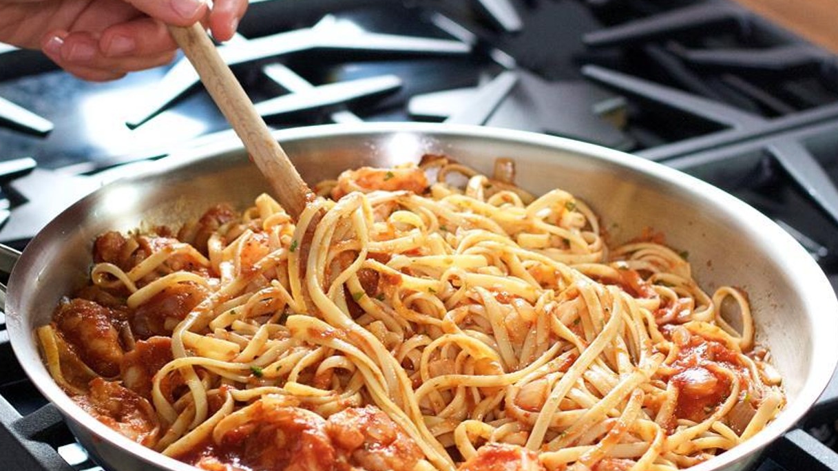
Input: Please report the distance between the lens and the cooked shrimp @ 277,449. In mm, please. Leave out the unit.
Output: 625
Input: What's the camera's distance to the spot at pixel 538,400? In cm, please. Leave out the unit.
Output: 66.4
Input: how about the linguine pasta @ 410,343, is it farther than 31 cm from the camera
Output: yes
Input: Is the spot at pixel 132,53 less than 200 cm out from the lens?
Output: yes
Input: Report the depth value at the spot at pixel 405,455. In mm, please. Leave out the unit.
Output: 627
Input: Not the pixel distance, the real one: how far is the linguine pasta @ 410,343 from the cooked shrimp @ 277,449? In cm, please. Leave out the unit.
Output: 7.4
